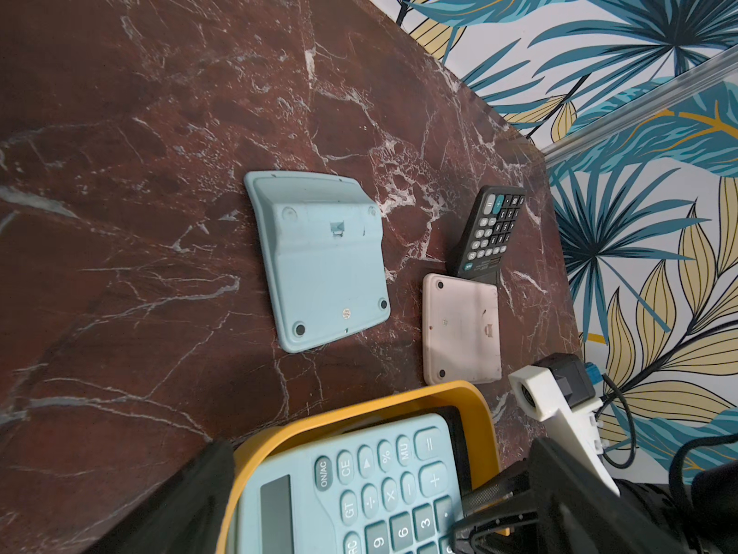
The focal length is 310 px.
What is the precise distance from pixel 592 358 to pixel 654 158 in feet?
1.404

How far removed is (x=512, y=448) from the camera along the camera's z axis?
0.419 m

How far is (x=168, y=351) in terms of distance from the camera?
0.206m

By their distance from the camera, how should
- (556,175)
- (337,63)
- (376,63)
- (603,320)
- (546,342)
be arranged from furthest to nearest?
(556,175) → (603,320) → (546,342) → (376,63) → (337,63)

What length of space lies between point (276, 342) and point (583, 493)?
0.220m

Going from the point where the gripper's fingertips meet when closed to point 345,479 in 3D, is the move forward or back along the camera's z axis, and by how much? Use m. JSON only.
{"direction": "forward", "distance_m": 0.104}

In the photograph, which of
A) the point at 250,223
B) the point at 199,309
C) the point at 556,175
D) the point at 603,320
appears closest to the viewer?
the point at 199,309

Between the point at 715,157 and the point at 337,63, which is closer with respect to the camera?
the point at 337,63

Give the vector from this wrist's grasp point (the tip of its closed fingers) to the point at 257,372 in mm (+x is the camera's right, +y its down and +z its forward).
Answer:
(-88, 17, 142)

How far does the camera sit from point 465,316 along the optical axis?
37.2cm

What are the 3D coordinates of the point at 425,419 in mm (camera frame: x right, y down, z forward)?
(45, 106, 245)

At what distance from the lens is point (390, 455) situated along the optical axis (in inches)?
8.66

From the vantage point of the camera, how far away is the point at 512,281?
519 mm

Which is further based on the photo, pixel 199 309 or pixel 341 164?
pixel 341 164

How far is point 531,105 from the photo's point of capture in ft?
2.178

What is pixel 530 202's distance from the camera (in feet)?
2.111

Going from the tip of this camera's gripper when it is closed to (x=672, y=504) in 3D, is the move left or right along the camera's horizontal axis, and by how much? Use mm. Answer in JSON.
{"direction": "right", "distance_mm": 210}

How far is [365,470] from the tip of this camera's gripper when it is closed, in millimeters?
133

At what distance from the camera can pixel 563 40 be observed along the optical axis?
53.4cm

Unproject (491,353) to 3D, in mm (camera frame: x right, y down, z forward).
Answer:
(152, 88, 376)

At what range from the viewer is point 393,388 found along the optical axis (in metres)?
0.315

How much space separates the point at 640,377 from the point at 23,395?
0.873 meters

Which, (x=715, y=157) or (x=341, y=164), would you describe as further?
(x=715, y=157)

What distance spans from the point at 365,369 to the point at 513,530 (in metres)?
0.164

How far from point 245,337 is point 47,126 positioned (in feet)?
0.551

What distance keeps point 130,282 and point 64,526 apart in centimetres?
12.2

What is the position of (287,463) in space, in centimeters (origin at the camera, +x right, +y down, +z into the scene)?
(-4.7, 10.1, 18.2)
